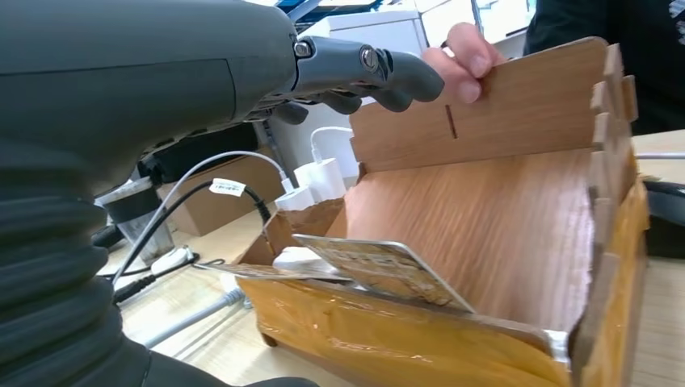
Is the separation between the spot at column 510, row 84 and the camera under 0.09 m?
No.
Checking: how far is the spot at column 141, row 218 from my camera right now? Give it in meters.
0.593 m from the camera.
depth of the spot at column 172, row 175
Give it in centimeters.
Close to 65.9 cm.
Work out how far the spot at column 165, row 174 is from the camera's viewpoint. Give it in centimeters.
The depth is 65.5 cm.
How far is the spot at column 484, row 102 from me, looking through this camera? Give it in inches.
9.4 in or so.
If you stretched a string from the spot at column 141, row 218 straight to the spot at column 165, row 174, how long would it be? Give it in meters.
That's roughly 0.101 m.
